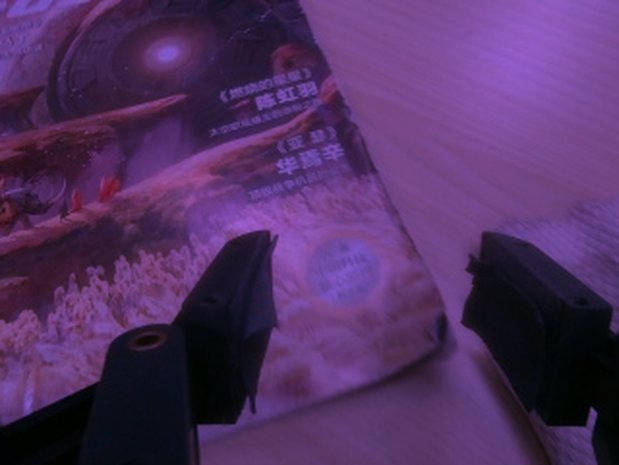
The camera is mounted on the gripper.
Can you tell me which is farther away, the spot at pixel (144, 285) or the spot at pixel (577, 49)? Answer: The spot at pixel (577, 49)
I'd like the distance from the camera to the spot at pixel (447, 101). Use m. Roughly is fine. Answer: 0.18 m
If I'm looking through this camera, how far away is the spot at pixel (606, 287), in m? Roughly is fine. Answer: 0.13 m
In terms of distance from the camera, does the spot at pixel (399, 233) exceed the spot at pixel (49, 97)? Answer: No
